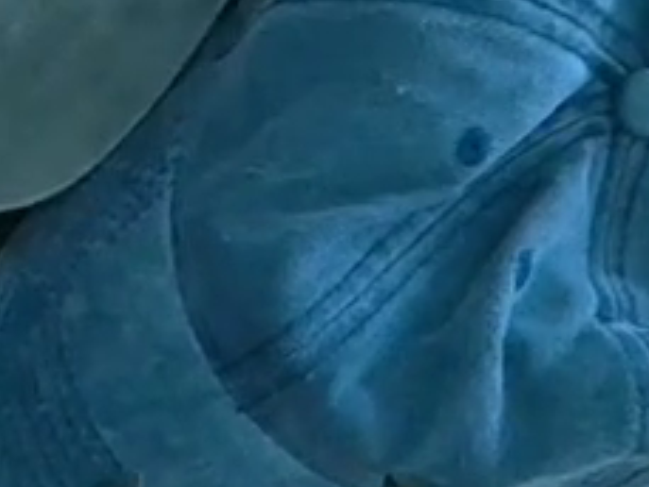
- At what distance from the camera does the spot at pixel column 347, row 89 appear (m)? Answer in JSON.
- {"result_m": 0.214}
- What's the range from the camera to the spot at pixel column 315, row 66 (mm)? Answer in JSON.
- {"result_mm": 216}
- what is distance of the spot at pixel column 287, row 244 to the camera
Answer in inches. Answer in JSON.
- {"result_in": 8.4}
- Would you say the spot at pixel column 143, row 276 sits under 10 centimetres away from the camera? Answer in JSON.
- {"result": false}
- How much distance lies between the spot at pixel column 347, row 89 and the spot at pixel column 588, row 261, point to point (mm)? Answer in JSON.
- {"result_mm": 81}
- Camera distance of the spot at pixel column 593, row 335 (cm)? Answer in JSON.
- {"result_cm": 22.0}
